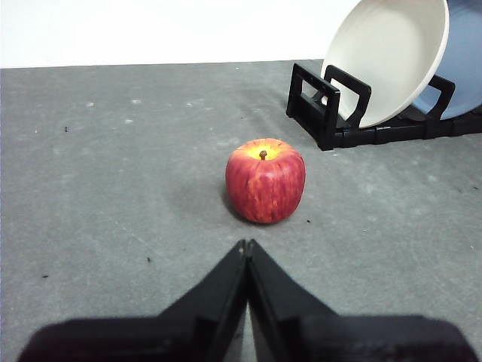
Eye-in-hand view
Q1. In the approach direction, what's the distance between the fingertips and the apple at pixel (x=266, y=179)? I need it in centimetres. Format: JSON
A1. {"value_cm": 14.5}

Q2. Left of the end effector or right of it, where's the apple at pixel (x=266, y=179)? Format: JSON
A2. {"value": "right"}

